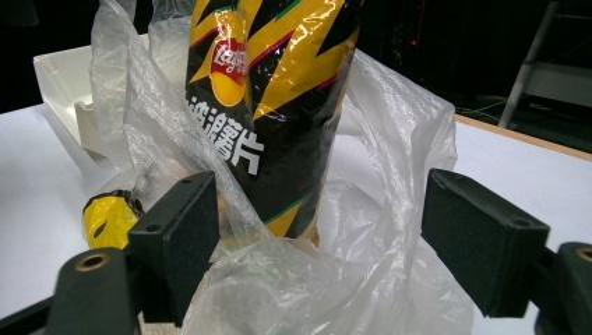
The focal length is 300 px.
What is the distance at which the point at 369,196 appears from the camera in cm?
30.1

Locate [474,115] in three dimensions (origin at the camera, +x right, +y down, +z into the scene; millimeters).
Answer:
(1024, -299, 1732)

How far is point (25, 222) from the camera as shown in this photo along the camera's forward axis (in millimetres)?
295

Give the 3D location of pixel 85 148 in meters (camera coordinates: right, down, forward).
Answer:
(-0.250, -0.022, 0.359)

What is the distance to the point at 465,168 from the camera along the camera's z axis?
0.33 m

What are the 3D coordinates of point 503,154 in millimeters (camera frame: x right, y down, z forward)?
(239, -15, 346)

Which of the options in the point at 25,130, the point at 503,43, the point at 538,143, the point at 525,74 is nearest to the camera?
the point at 538,143

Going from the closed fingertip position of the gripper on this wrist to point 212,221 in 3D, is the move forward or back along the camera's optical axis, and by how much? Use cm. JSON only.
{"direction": "back", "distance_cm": 2.2}

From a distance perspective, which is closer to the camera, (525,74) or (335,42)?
(335,42)

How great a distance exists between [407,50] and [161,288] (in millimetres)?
2133

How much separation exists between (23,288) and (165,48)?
0.22m

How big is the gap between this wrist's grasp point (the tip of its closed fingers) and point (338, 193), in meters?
0.19

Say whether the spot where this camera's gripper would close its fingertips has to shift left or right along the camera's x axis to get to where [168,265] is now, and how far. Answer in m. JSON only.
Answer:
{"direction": "left", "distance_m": 0.035}

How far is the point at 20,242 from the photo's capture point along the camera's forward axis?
0.28 meters

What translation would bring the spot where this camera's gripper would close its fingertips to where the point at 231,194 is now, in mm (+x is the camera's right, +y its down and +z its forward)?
(-38, 6, 24)

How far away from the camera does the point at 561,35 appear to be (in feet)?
4.65

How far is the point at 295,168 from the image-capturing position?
16.2cm

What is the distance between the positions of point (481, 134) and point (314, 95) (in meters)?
0.32

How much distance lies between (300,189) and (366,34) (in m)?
1.71

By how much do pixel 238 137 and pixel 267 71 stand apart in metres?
0.04

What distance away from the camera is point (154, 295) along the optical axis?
6.4 centimetres

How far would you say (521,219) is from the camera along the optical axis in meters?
0.07

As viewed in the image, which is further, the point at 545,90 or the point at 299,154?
the point at 545,90

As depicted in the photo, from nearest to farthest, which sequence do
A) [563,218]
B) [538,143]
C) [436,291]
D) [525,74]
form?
1. [436,291]
2. [563,218]
3. [538,143]
4. [525,74]

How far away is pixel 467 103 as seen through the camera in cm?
184.9

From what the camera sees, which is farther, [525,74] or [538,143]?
[525,74]
